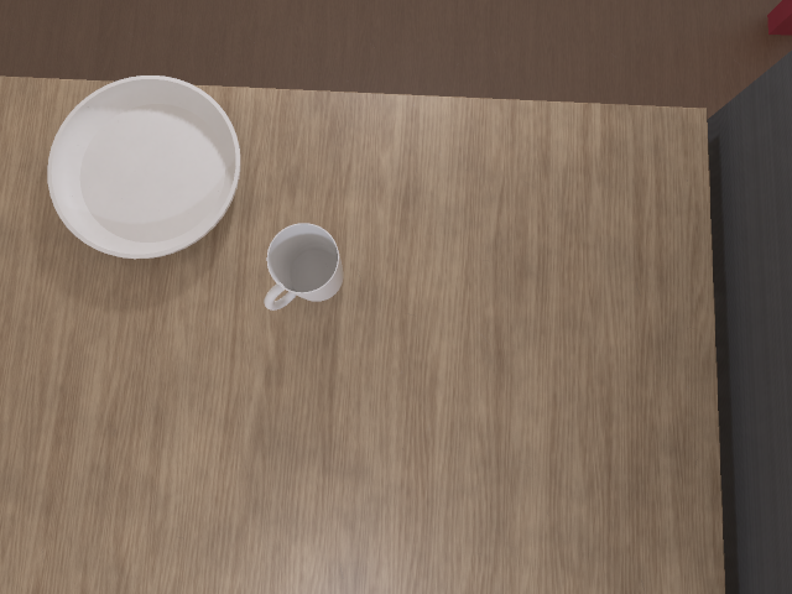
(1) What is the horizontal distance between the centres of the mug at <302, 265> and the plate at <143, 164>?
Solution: 23.9 centimeters
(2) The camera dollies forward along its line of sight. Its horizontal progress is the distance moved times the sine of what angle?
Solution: 8 degrees
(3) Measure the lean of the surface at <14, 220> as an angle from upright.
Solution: 90 degrees
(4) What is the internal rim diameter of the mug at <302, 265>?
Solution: 7.1 centimeters
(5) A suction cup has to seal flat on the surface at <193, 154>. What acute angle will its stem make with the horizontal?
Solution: 90 degrees
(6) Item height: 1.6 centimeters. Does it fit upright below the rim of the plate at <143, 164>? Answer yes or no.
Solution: yes
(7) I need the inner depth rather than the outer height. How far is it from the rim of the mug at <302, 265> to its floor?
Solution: 8.9 centimeters
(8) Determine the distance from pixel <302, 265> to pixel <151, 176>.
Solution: 21.7 centimeters
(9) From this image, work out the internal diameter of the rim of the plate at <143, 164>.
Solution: 21.6 centimeters
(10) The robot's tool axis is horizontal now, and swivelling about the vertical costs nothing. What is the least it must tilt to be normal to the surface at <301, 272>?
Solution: 90 degrees
